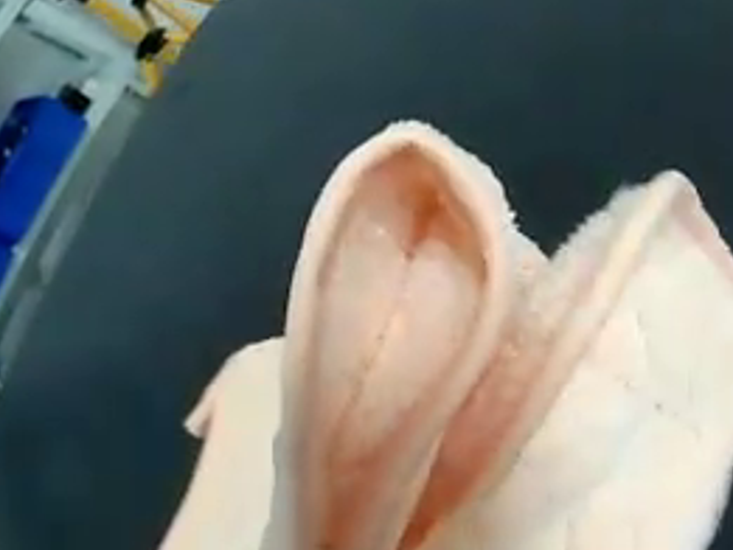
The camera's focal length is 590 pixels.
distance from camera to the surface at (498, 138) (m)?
About 0.291 m from the camera.
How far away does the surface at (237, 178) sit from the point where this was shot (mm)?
Around 420 mm.
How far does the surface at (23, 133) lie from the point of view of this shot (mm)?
1459 mm.
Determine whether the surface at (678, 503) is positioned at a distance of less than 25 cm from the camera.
yes
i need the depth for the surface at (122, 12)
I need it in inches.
About 62.7 in from the camera.
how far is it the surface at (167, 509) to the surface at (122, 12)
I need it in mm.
Around 1719 mm, point to point.
